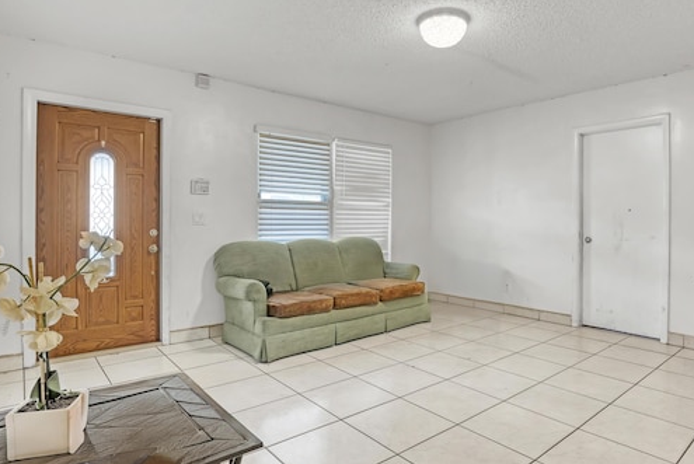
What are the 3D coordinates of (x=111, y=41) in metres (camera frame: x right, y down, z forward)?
(-1.89, -1.55, 3.57)

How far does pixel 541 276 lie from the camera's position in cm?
507

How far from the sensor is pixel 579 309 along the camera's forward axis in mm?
4798

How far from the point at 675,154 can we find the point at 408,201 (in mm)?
3201

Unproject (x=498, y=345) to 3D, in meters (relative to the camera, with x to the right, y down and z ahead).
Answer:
(1.45, 1.08, 4.10)

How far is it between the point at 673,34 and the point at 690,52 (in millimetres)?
530

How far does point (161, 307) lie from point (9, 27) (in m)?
2.53

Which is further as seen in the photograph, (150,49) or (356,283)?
(356,283)

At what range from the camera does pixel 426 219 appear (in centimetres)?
646

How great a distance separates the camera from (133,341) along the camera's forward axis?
13.6ft

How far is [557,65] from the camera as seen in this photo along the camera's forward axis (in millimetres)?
3876

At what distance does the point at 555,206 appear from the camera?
492cm

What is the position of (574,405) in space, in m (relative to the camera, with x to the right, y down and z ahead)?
(1.47, 1.12, 2.77)

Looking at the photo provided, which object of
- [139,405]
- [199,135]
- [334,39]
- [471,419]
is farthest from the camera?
[199,135]

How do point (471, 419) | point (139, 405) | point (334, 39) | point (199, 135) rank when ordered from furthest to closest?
point (199, 135) → point (334, 39) → point (471, 419) → point (139, 405)

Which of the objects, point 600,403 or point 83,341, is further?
point 83,341

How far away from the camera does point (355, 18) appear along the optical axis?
3.07 m

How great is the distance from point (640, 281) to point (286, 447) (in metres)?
3.93

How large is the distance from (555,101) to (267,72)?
3.30 m

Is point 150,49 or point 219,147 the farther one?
point 219,147

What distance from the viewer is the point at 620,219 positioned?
4.46m

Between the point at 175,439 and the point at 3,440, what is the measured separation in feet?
1.43

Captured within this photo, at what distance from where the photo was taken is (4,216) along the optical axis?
3503mm
